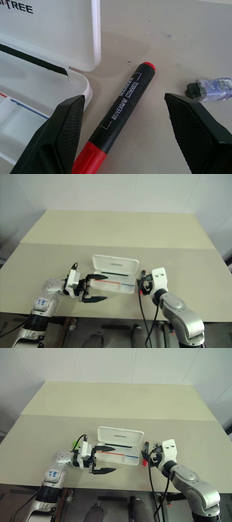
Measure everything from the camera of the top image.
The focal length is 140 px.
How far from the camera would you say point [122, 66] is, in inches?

6.7 inches

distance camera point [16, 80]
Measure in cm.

16.3 centimetres

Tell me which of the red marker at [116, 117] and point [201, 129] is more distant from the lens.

The red marker at [116, 117]

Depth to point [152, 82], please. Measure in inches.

6.2 inches

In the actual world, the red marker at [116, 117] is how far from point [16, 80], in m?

0.124 metres

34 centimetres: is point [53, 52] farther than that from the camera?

No

